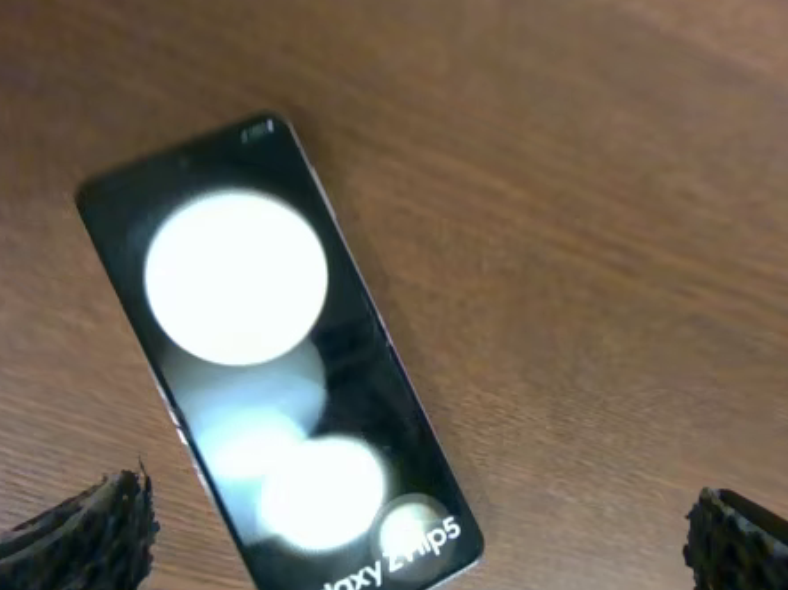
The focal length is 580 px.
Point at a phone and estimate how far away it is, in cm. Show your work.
Location: (303, 427)
Endpoints: (177, 425), (385, 329)
Size in pixels = sqrt((385 - 177)^2 + (425 - 329)^2) = 229 px
Actual size ≈ 7.2 cm
Distance = focal length * actual size / size in pixels = 580 * 7.2 / 229 = 18.2 cm
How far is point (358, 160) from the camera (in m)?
0.21
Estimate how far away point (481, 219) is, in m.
0.21
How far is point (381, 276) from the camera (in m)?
0.20
